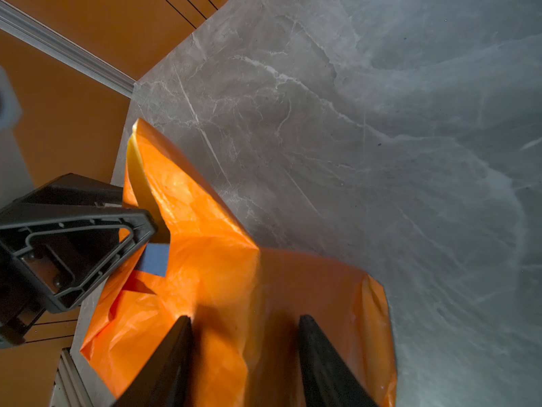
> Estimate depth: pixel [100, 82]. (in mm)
604 mm.
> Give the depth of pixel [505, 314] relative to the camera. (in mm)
138 mm.
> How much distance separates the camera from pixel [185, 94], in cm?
41.4 cm.
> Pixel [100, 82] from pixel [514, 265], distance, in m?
0.861 m.
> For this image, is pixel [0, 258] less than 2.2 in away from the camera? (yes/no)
No.
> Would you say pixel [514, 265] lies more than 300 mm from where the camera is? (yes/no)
No.
